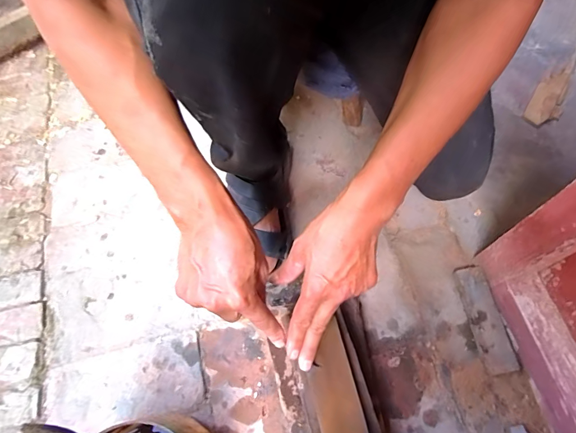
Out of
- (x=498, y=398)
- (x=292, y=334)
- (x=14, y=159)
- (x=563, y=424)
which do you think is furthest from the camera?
(x=14, y=159)

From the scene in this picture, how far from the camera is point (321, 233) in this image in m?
0.364

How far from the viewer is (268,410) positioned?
514 mm

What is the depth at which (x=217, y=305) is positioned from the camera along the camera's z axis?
0.347 m

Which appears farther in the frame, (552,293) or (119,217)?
(119,217)

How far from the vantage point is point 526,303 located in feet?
1.625

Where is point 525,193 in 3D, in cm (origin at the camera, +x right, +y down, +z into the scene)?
(44.7, -4.4, 62.9)

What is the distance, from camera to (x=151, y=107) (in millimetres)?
336

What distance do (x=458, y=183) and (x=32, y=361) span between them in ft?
2.235

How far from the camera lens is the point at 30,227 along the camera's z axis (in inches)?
26.82

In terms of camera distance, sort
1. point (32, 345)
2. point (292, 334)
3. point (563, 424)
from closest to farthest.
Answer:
point (292, 334) → point (563, 424) → point (32, 345)

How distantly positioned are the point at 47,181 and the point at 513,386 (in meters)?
0.875

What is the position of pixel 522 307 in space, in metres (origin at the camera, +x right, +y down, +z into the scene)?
(0.351, 0.135, 0.495)

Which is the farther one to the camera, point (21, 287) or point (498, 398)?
point (21, 287)

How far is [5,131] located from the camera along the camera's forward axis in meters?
0.776

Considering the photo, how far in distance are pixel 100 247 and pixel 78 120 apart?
0.298 m

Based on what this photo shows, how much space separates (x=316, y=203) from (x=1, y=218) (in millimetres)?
555

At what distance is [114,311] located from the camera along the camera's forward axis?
1.975 feet

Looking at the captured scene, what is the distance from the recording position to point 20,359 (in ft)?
1.908

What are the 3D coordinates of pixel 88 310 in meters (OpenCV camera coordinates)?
(-0.311, 0.150, 0.605)

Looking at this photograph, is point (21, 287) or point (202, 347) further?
point (21, 287)

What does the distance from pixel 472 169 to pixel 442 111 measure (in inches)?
7.69

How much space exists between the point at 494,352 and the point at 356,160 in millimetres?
406
